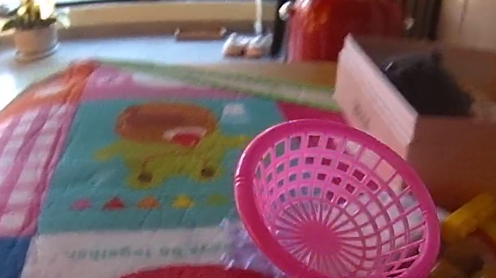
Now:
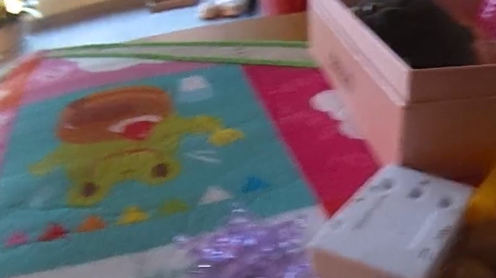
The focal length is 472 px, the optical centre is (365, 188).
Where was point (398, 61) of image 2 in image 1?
[409, 110]
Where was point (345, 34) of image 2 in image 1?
[368, 85]
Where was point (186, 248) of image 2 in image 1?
[227, 230]
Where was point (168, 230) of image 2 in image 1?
[213, 216]
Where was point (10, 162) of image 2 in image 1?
[73, 145]
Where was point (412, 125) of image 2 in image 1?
[413, 160]
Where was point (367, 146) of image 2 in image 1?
hidden
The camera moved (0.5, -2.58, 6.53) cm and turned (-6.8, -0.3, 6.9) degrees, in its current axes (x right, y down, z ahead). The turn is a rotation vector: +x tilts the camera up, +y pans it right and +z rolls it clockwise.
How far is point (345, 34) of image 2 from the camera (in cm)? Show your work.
Match in image 1: (368, 85)
Lens distortion: too large to triangulate
Depth ≈ 28.7 cm
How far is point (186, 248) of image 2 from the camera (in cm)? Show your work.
Match in image 1: (227, 230)
Lens distortion: too large to triangulate
Depth ≈ 20.8 cm
